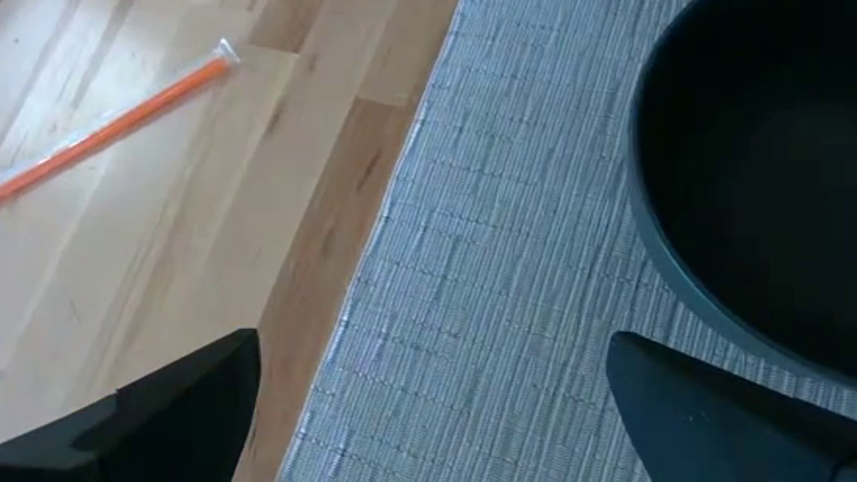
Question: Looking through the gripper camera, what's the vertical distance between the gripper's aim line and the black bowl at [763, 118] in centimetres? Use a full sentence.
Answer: In the end effector frame, the vertical misalignment between the approach axis and the black bowl is 4 centimetres up.

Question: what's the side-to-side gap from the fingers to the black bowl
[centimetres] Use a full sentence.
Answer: With respect to the gripper tips, the lateral displacement of the black bowl is 14 centimetres right.

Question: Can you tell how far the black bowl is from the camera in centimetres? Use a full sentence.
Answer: The depth of the black bowl is 20 centimetres.

